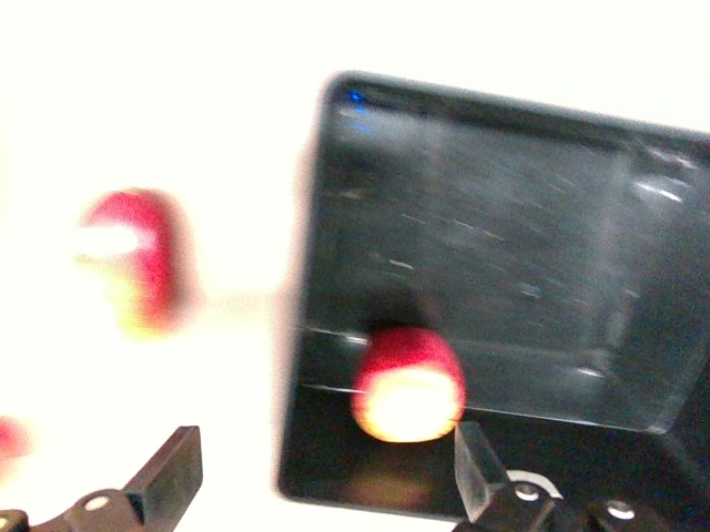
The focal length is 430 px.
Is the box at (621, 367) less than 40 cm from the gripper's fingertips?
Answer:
Yes
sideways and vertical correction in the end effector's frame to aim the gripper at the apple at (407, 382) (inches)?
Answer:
Right: 1.7 in; down: 0.8 in
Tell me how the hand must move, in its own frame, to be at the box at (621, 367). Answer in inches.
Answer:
Right: 8.6 in; down: 1.2 in; forward: 6.7 in
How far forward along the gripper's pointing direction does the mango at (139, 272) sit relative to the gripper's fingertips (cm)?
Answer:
9.7 cm
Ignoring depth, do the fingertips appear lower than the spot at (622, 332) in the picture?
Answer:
Yes
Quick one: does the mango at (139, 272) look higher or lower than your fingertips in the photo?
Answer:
Higher
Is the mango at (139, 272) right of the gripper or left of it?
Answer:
Left
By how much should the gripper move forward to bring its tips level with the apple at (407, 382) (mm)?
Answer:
114 mm
